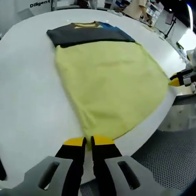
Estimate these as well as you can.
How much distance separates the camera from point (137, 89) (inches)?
7.2

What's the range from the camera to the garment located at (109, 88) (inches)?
6.5

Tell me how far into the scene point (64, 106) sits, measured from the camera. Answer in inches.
5.3

